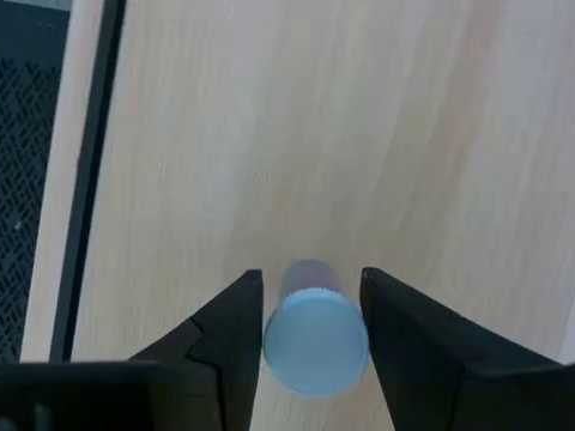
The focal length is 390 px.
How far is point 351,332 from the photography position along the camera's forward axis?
0.302 ft

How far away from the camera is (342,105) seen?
0.151m

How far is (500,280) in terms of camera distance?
15.4 cm

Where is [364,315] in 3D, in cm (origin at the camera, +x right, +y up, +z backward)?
(2.0, -2.6, -10.0)

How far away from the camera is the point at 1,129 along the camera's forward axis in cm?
47.2

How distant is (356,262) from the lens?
154 mm

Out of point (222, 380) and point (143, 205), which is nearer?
point (222, 380)

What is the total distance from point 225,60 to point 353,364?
118 millimetres

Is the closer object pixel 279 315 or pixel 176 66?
pixel 279 315

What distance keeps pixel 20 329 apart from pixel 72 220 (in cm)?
42.0

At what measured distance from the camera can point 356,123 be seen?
0.495 feet

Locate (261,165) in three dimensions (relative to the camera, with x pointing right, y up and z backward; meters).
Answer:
(-0.010, 0.019, -0.152)

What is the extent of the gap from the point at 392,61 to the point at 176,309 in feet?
0.423

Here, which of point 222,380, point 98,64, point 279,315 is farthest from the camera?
point 98,64

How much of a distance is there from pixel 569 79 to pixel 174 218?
0.528ft

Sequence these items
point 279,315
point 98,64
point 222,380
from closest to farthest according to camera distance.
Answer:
point 222,380, point 279,315, point 98,64

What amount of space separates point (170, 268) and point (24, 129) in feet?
1.452

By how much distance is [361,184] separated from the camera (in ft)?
0.500

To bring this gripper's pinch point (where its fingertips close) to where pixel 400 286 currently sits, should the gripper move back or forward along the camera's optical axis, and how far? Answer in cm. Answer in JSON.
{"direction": "back", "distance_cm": 1.8}

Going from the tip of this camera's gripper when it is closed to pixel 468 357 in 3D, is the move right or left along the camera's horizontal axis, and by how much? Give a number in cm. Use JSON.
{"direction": "right", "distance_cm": 2.1}

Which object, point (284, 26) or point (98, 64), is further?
point (98, 64)

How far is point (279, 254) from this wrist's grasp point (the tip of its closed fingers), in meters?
0.046

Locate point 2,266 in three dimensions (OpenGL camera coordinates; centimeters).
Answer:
(-36.9, -6.6, -48.6)

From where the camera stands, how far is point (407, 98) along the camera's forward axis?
0.150m

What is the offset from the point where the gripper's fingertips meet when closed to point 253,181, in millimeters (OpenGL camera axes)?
(-20, 34, -43)

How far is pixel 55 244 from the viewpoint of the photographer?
187 mm

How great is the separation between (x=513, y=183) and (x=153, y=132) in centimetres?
14.1
